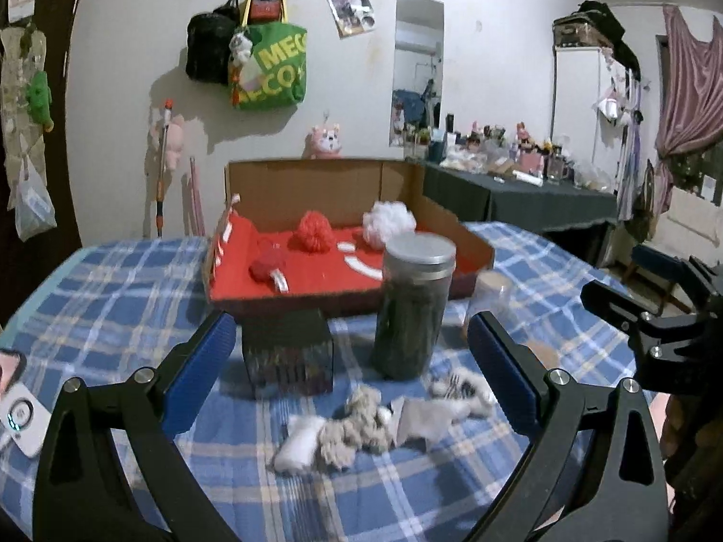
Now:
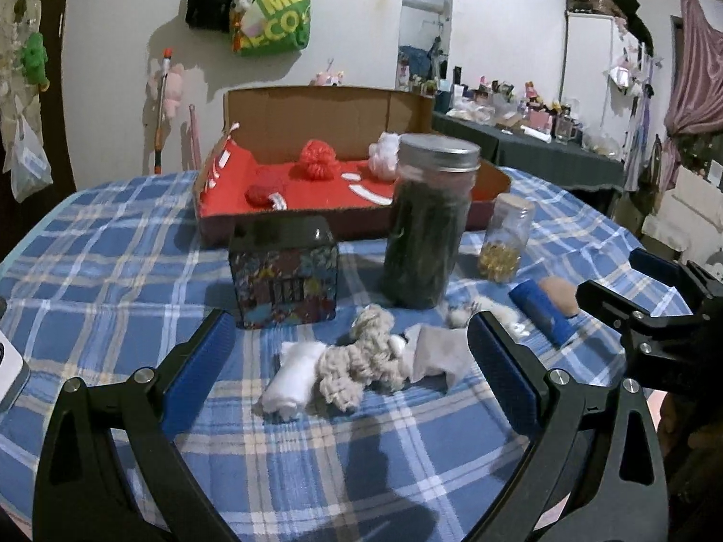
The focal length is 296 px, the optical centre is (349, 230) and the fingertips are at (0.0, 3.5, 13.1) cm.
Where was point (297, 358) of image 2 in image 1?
[302, 430]
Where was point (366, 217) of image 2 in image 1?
[358, 298]
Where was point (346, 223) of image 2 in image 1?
[341, 303]
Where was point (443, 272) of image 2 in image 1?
[426, 347]
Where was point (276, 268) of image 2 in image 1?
[282, 359]
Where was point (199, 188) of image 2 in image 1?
[208, 271]
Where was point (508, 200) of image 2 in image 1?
[487, 281]
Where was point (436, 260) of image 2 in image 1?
[420, 336]
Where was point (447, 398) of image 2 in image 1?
[425, 457]
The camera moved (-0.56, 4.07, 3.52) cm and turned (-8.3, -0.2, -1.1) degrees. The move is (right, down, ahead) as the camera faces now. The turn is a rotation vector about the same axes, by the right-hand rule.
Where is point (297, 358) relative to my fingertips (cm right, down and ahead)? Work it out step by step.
In image 1: (302, 430)
Lens distortion: too large to triangulate
Estimated depth ≈ 14.8 cm
Right of the camera ≈ -2.8 cm
Down from the camera ≈ 6.9 cm
Offset = (right, down, depth) - fingertips = (-2.8, 6.9, 14.8) - (0.0, 3.5, 13.1) = (-2.8, 3.4, 1.7) cm
If I closed now, would that point be between the fingertips? no
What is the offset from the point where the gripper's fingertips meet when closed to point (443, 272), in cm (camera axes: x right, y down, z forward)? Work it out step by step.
In image 1: (426, 347)
Lens distortion: too large to triangulate
Estimated depth ≈ 21.3 cm
Right of the camera ≈ 7.0 cm
Down from the camera ≈ 3.2 cm
Offset = (right, down, depth) - fingertips = (7.0, 3.2, 21.3) - (0.0, 3.5, 13.1) = (7.0, -0.3, 8.2) cm
If I closed now, would that point be between the fingertips? no
